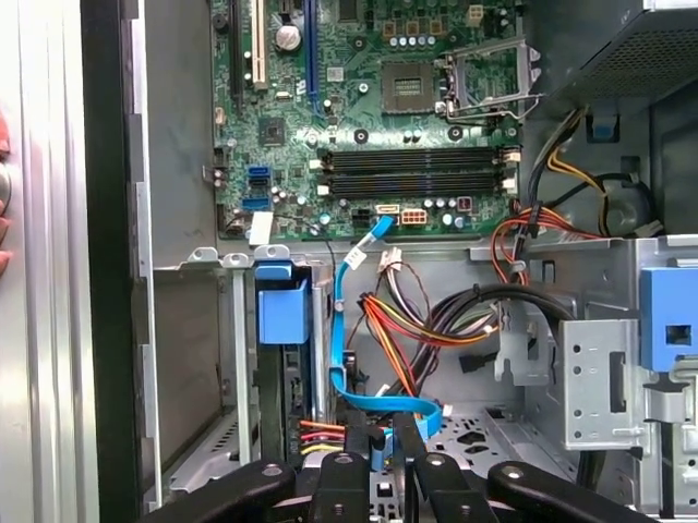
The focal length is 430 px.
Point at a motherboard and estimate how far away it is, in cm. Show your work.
Location: (362, 109)
Edge pixels: (214, 120), (518, 120)
Span in the image = 518 - 214 = 304 px
Physical span ≈ 24.5 cm
Distance from the camera = focal length * physical span / span in the image = 430 * 24.5 / 304 = 34.7 cm
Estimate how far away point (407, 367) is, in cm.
29.0
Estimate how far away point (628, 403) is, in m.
0.200
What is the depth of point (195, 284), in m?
0.321
